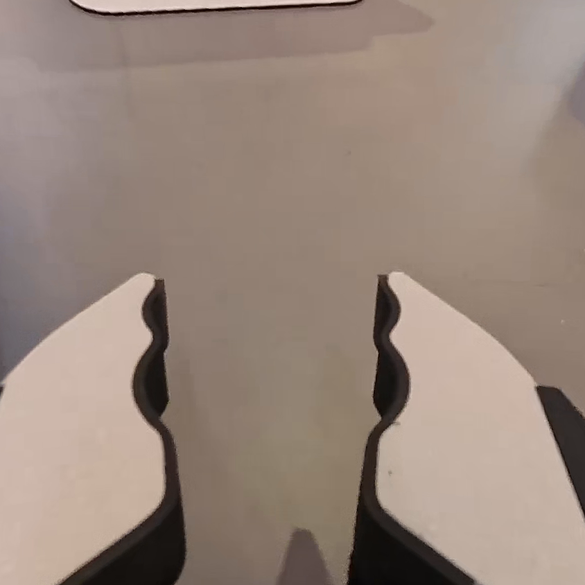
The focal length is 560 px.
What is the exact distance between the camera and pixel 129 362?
9.5cm

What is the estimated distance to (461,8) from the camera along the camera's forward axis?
1.512 feet

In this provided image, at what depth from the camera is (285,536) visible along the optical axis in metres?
0.179

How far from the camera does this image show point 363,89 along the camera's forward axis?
365mm

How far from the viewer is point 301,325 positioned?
0.776 ft

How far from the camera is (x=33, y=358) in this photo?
9.5 centimetres

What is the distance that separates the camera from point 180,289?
24.0 centimetres
